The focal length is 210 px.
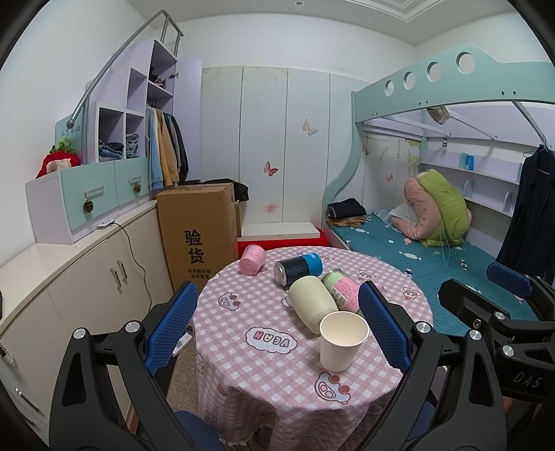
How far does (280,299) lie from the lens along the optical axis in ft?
1.552

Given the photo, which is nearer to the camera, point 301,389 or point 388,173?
point 301,389

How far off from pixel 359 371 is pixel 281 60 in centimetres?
215.7

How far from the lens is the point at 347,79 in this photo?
1.648 meters

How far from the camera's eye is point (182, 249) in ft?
4.030

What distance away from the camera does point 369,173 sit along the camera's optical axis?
6.388ft

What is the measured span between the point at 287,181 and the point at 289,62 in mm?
1161

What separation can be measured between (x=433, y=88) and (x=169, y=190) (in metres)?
1.678

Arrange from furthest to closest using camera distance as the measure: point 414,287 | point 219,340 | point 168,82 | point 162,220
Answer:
point 168,82 > point 162,220 > point 414,287 > point 219,340

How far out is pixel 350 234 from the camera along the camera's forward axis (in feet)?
5.208

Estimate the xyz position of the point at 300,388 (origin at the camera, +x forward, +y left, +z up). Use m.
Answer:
(0.252, -0.034, -0.251)

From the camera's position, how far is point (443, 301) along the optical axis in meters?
0.090

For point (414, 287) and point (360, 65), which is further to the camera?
point (360, 65)

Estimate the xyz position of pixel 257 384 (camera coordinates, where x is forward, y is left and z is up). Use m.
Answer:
(0.258, 0.033, -0.248)

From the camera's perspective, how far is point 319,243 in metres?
1.699

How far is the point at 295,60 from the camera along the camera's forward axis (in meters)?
1.552

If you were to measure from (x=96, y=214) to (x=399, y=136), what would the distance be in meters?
2.538
